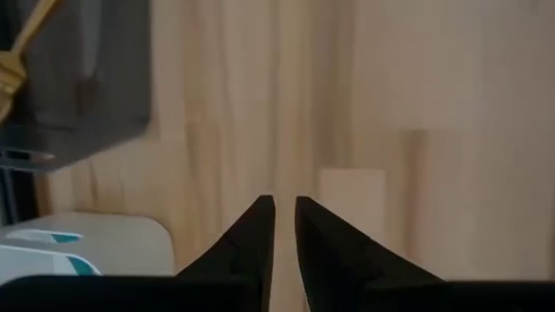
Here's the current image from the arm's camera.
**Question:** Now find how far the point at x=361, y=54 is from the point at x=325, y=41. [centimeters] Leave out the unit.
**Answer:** 2.4

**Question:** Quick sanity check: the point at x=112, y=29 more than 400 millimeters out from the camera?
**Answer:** No.

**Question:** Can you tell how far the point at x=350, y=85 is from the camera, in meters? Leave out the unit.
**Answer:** 0.215

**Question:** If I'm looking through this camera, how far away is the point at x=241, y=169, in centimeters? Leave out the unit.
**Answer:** 24.0

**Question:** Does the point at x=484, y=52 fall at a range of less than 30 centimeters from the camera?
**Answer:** Yes.

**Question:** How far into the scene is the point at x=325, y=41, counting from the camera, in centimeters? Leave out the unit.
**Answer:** 21.3

